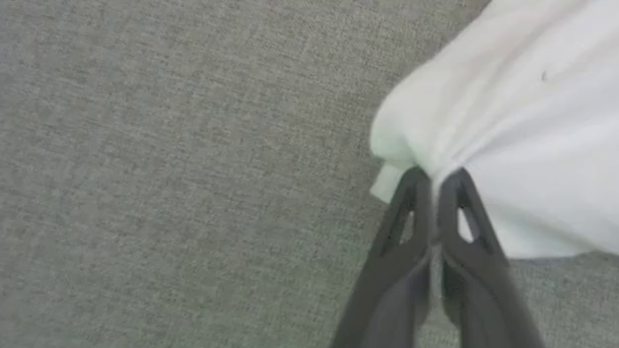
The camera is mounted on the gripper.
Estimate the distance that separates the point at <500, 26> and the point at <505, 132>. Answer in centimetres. ~4.2 cm
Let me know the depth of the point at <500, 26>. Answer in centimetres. It's roughly 13.0 cm from the lens.
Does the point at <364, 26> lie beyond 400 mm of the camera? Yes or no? No.
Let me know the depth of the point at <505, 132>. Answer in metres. Roughly 0.106 m.
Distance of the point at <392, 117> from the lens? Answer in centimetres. 10.6 cm.
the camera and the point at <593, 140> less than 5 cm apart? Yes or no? No.
